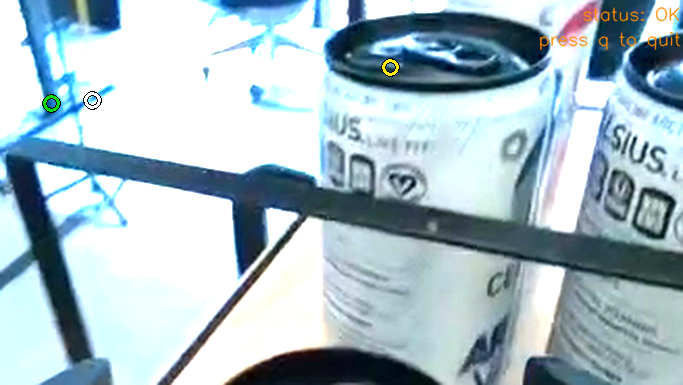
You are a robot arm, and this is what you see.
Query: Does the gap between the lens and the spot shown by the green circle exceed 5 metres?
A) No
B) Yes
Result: A
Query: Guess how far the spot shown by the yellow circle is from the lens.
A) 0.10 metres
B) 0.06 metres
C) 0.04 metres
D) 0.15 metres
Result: D
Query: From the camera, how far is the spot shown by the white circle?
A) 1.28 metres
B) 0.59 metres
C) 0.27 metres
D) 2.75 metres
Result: D
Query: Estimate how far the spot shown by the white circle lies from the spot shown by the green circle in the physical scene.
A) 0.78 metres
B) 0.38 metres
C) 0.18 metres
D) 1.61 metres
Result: C
